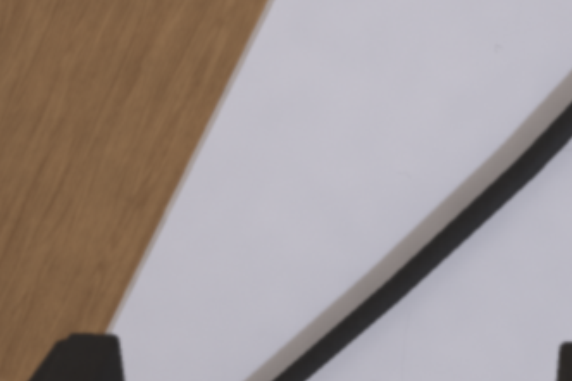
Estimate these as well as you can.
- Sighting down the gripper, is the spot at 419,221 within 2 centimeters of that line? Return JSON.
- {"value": false}
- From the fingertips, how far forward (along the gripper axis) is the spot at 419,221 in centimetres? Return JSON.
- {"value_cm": 12.0}
